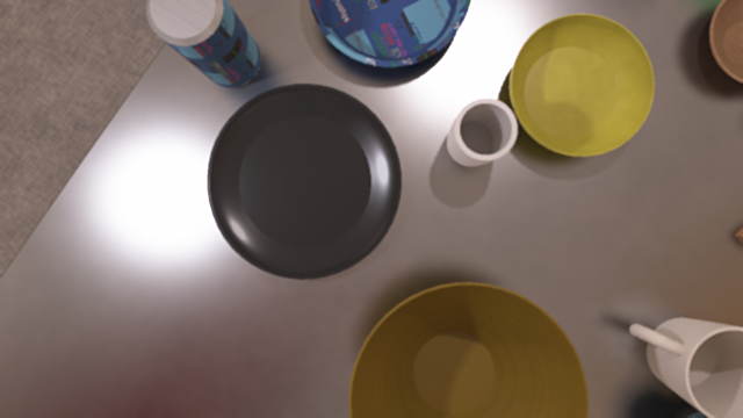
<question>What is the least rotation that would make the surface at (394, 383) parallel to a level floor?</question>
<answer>56°</answer>
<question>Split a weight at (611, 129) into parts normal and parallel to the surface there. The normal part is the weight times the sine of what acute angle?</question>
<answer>42°</answer>
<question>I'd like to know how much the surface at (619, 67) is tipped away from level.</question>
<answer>47°</answer>
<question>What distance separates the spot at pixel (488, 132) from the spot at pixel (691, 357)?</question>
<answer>237 millimetres</answer>
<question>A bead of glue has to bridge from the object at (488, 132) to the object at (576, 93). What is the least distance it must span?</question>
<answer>12 millimetres</answer>
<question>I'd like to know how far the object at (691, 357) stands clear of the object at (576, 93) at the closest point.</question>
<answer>142 millimetres</answer>
